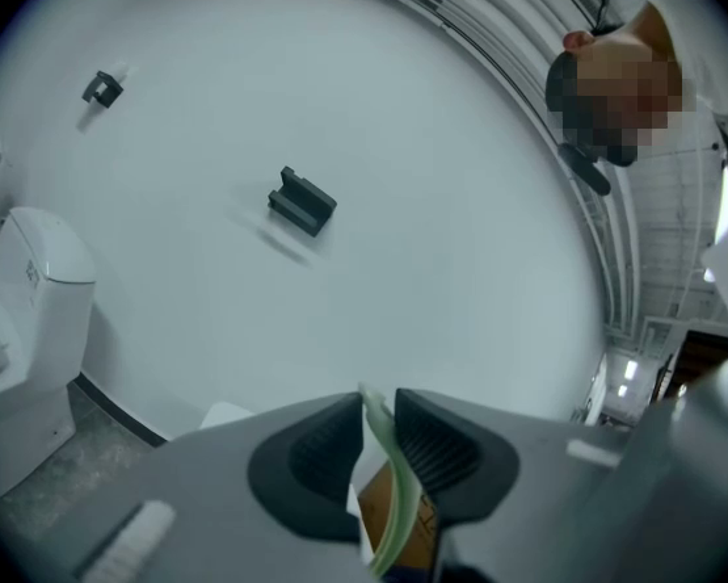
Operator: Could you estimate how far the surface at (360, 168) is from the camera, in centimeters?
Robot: Approx. 60.9 cm.
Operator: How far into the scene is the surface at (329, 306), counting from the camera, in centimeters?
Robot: Approx. 61.8 cm.
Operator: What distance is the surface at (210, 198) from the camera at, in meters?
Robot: Approx. 0.489 m.
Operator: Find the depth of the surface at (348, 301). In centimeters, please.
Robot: Approx. 63.3 cm.
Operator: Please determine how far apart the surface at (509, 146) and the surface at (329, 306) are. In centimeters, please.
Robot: Approx. 132.3 cm.
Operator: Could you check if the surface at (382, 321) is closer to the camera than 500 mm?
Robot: No.
